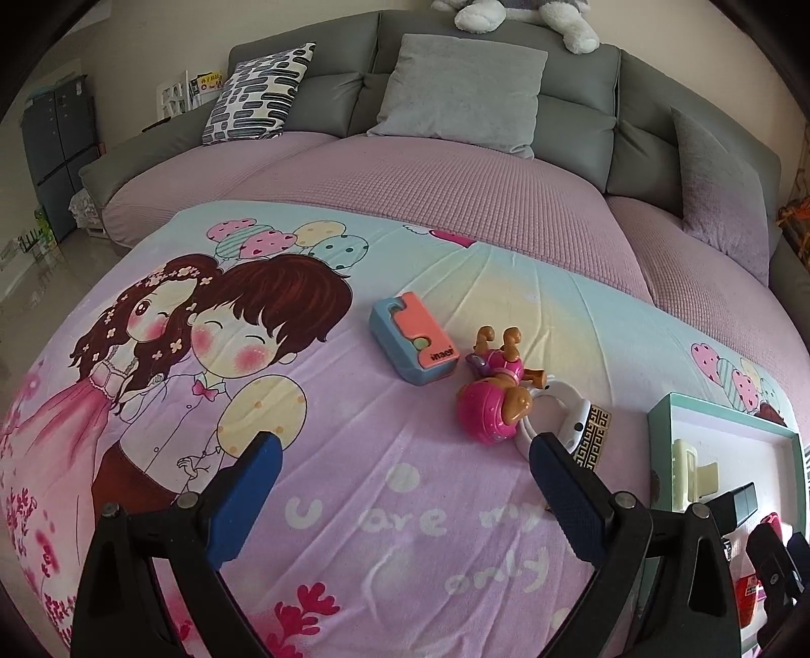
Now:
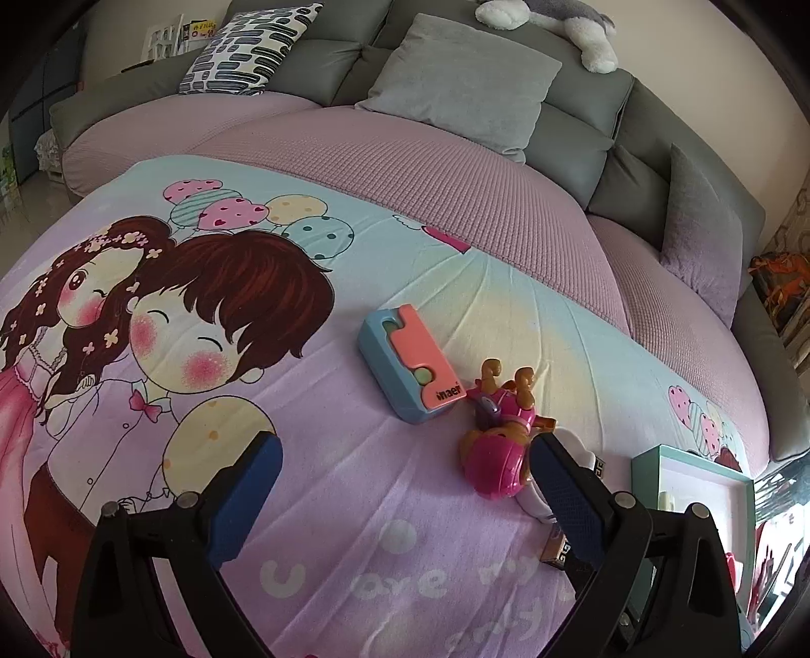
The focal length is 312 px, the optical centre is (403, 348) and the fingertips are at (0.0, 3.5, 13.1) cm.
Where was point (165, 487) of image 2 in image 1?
[217, 446]
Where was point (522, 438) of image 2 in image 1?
[504, 384]
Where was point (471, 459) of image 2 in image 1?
[460, 406]
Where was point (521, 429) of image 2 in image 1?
[509, 379]
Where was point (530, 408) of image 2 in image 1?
[515, 360]
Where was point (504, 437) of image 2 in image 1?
[487, 383]
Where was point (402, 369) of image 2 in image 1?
[403, 340]
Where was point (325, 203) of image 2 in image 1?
[344, 224]
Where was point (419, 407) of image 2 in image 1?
[416, 367]
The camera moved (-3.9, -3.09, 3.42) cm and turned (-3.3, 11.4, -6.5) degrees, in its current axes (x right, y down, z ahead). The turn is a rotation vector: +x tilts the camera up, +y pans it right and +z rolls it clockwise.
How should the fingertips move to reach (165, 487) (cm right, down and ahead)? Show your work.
Same point in image 1: (217, 446)
Lens distortion: too large to triangulate
Depth by eye ≈ 11.1 cm
Right of the camera ≈ -12.0 cm
Down from the camera ≈ 7.0 cm
Offset = (right, down, depth) − fingertips = (-12.0, 7.0, 11.1) − (0.0, 3.5, 13.1) = (-12.0, 3.5, -2.0) cm
Would the fingertips close on that exact spot? no
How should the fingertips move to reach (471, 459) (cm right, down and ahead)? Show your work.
Same point in image 1: (460, 406)
Lens distortion: small
With the camera's turn undone = (460, 406) rotated by (3.3, -11.4, 6.5) degrees = (391, 389)
Disparity in x = 391 − 471 = -80 px
Pixels from centre = 391 − 403 = -12 px
Depth = (focal length × move right − pixels from centre × move ahead) / disparity = (312 × (-3.9) − (-12) × 3.42) / (-80) = (-1216.8 − (-41.04)) / (-80) = -1175.76 / (-80) = 14.7 cm
Right of the camera ≈ 3.4 cm
Down from the camera ≈ 5.6 cm
Offset = (right, down, depth) − fingertips = (3.4, 5.6, 14.7) − (0.0, 3.5, 13.1) = (3.4, 2.1, 1.6) cm
Would the fingertips close on that exact spot? no
